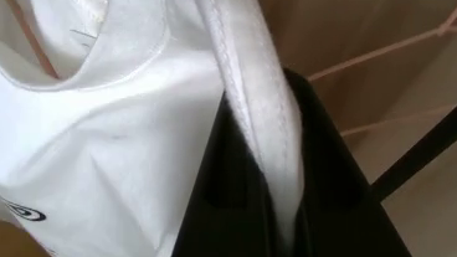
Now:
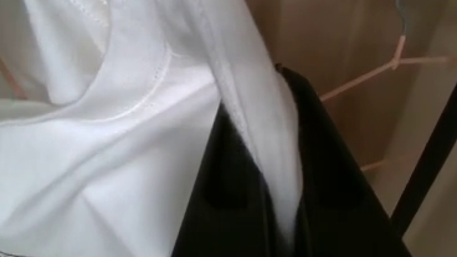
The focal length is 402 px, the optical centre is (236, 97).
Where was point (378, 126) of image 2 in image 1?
[385, 85]
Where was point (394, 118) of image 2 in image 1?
[405, 82]
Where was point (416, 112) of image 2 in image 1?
[430, 82]
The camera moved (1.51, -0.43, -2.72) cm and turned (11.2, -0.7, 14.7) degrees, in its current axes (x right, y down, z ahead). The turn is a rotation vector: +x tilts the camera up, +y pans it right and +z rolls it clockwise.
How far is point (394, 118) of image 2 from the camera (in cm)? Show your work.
Match in image 1: (405, 82)
Lens distortion: small
Corrected for the turn = (405, 82) rotated by (-11.2, 0.7, -14.7) degrees = (412, 117)
Disparity in x = 412 - 394 = 18 px
Pixels from centre = 412 - 236 = 176 px
Depth = (focal length * move right - pixels from centre * move ahead) / disparity = (402 * 1.51 - 176 * (-2.72)) / 18 = (607.02 - (-478.72)) / 18 = 1085.74 / 18 = 60.3 cm
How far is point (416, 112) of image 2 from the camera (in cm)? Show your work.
Match in image 1: (430, 82)
Lens distortion: small
Corrected for the turn = (430, 82) rotated by (-11.2, 0.7, -14.7) degrees = (436, 110)
Disparity in x = 436 - 416 = 20 px
Pixels from centre = 436 - 236 = 200 px
Depth = (focal length * move right - pixels from centre * move ahead) / disparity = (402 * 1.51 - 200 * (-2.72)) / 20 = (607.02 - (-544)) / 20 = 1151.02 / 20 = 57.6 cm
